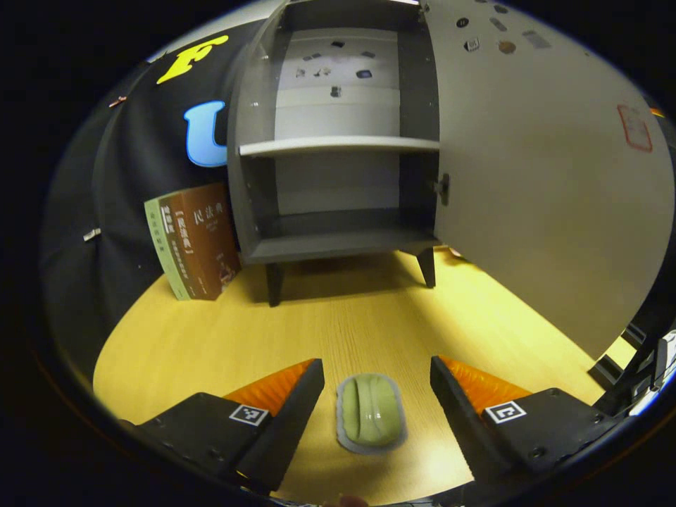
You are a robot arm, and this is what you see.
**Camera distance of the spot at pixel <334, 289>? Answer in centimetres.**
That's 47.9 cm.

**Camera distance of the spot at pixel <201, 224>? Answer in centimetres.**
That's 44.1 cm.

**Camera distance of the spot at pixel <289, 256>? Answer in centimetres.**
That's 38.4 cm.

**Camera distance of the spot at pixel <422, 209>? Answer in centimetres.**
That's 46.1 cm.

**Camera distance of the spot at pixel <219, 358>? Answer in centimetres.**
That's 30.5 cm.

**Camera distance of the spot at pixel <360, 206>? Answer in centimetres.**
That's 64.0 cm.

